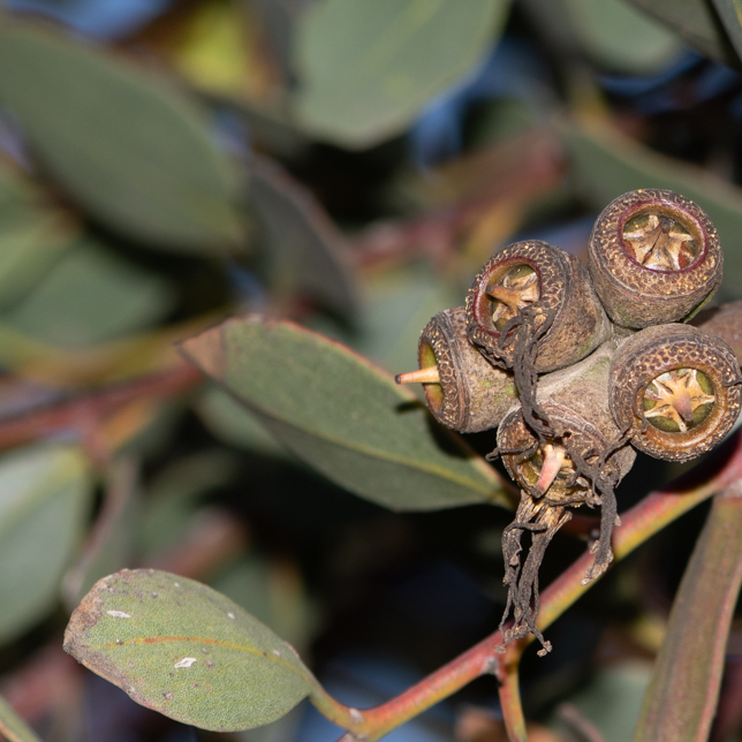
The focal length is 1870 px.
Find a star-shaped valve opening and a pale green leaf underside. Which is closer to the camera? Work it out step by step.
Star-shaped valve opening: at (660, 241), depth ≈ 15.6 cm
Pale green leaf underside: at (342, 416), depth ≈ 18.6 cm
Depths: 15.6 < 18.6
Answer: star-shaped valve opening
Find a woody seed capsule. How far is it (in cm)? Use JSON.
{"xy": [539, 302], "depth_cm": 15.2}
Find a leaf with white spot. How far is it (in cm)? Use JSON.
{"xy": [187, 651], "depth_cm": 16.1}
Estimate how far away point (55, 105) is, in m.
0.252
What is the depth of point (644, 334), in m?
0.155
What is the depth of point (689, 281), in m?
0.154
